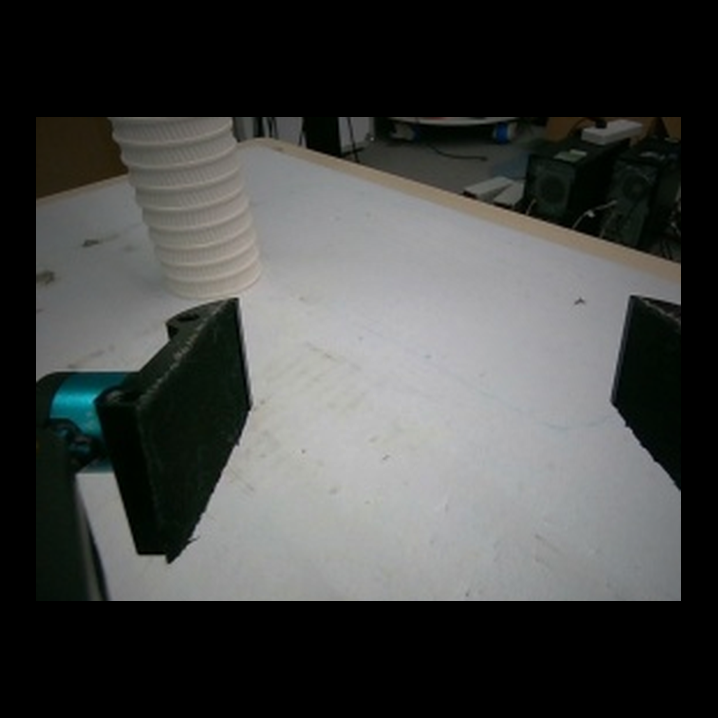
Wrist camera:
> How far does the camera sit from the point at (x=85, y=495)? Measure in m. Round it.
0.26 m.
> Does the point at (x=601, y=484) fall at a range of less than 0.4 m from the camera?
Yep.
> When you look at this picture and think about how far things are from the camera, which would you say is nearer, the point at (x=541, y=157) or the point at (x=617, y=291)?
The point at (x=617, y=291).
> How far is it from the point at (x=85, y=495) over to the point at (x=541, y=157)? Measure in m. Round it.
1.57 m.
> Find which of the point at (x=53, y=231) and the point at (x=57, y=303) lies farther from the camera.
The point at (x=53, y=231).
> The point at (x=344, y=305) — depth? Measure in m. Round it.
0.38 m.
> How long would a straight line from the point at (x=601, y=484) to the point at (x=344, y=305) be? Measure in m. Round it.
0.22 m.
